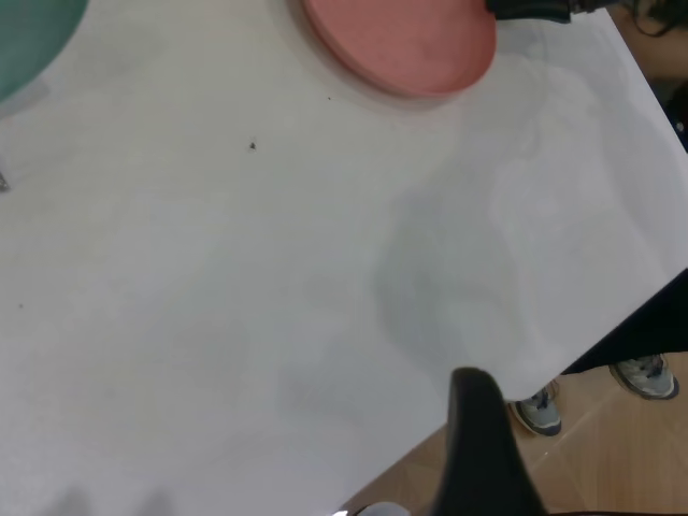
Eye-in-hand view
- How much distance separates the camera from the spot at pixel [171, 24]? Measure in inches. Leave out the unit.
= 18.1
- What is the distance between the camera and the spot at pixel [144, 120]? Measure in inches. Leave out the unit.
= 16.7
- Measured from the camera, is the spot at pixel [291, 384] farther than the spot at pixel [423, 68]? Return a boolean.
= False
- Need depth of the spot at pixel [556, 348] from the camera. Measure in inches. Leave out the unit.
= 21.4
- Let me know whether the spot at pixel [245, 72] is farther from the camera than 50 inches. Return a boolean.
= False
